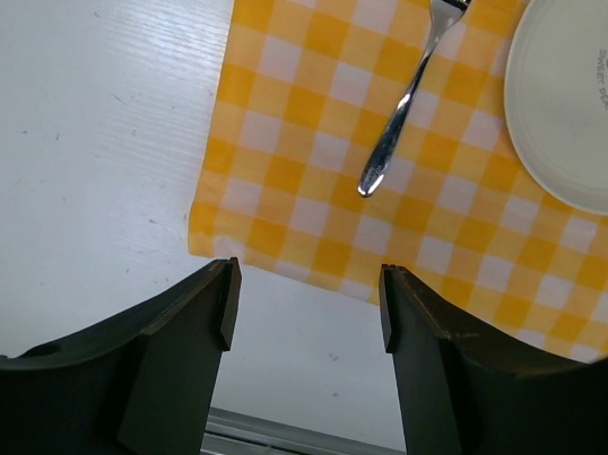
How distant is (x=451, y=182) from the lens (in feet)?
1.081

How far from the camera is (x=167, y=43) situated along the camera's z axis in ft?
1.020

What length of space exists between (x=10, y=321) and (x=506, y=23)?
455 millimetres

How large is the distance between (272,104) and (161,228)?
0.437ft

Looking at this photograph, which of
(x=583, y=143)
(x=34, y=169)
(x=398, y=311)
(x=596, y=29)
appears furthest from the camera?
(x=34, y=169)

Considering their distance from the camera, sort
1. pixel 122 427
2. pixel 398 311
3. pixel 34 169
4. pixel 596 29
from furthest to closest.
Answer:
1. pixel 34 169
2. pixel 596 29
3. pixel 398 311
4. pixel 122 427

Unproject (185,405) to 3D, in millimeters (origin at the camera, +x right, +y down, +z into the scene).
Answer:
(-28, 43, 107)

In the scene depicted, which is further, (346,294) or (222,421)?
(222,421)

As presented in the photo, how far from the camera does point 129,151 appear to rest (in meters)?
0.336

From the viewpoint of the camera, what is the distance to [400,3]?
293 millimetres

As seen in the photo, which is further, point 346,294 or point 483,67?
point 346,294

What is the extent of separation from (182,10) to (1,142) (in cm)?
16.9

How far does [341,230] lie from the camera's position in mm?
333

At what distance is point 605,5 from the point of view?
287 millimetres

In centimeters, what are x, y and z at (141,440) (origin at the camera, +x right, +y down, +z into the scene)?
(-3.0, 3.9, 8.3)

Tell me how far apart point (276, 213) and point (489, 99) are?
0.175 metres

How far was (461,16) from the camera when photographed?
11.56 inches

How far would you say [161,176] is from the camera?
341 mm

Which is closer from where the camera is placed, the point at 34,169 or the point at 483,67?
the point at 483,67

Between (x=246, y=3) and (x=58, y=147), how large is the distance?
0.576 feet

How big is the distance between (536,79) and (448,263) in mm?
148

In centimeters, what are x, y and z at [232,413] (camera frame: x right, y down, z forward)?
(-6.6, 17.2, 41.2)

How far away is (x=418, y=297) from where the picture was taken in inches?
4.30
